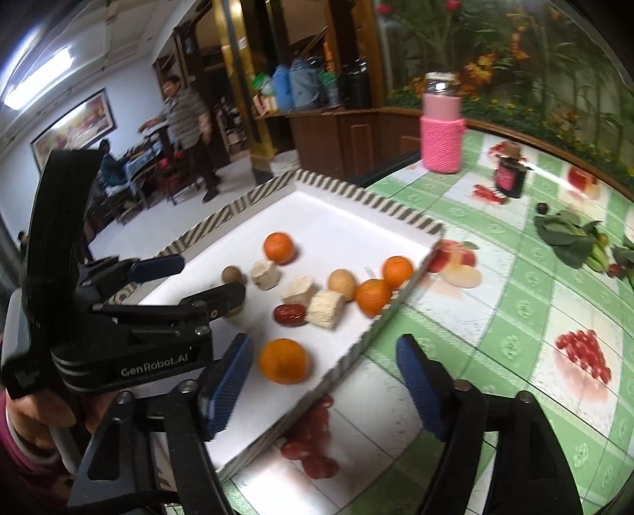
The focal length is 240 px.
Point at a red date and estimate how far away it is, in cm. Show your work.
Pixel: (290, 315)
Edges: (273, 315), (306, 315)
Size in pixels = 306 − 273 = 33 px
True size ≈ 2.7 cm
Depth = focal length × true size / size in pixels = 240 × 2.7 / 33 = 19.6 cm
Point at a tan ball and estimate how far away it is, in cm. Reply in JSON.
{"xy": [342, 283], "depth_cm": 19.6}
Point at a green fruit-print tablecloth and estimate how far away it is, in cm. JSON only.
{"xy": [515, 277], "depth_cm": 19.8}
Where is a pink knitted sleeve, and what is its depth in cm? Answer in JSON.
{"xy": [442, 131], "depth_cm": 32.0}
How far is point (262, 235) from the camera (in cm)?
28.2
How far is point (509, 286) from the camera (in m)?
0.193
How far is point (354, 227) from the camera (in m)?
0.274
